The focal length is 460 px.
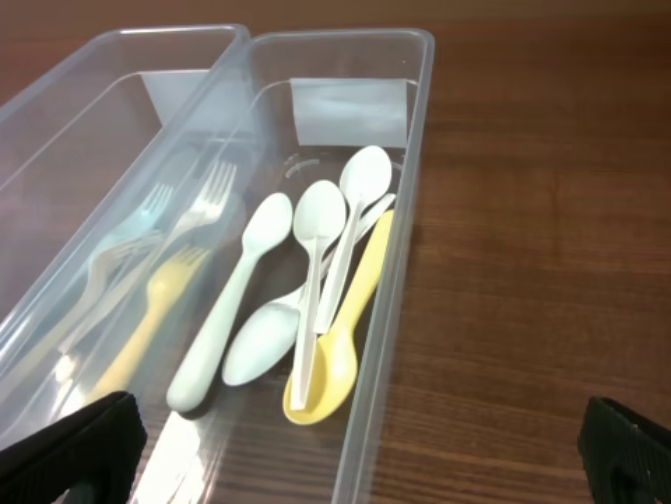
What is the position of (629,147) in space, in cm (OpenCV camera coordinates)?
(22.8, -8.1, 33.6)

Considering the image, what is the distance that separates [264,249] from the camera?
0.30 m

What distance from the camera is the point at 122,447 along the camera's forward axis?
9.0 centimetres

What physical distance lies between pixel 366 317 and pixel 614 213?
0.607 feet

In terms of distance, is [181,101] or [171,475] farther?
[181,101]

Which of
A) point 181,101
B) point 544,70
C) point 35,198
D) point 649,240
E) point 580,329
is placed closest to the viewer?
point 580,329

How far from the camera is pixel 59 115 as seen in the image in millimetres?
330

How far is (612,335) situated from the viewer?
0.23m

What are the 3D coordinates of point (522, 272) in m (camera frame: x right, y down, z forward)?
(0.115, 0.012, 0.272)

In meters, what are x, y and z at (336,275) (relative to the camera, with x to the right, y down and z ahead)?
(0.001, 0.014, 0.267)

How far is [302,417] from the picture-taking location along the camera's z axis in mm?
213

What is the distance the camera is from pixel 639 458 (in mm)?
73

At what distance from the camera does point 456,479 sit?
7.88 inches

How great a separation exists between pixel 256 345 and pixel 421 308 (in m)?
0.10

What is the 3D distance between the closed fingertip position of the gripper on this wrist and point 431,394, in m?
0.15

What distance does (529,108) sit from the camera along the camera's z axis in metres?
0.39

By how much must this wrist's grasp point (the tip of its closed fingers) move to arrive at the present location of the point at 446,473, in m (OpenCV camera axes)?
(0.045, 0.066, 0.107)

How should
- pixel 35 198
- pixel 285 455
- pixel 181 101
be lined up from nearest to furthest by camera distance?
pixel 285 455 → pixel 35 198 → pixel 181 101

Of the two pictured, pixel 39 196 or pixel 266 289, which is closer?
pixel 266 289

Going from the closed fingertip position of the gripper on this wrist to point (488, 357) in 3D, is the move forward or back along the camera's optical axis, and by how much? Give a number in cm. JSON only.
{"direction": "forward", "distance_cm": 14.2}

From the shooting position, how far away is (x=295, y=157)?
1.247 ft

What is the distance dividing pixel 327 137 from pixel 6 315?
0.835 feet

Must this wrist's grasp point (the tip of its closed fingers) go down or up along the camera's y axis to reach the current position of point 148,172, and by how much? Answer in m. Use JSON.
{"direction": "up", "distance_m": 0.083}

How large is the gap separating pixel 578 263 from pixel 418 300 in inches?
4.00

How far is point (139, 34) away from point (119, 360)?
25.2 cm

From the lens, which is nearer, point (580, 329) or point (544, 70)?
point (580, 329)

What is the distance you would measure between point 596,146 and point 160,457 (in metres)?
0.36
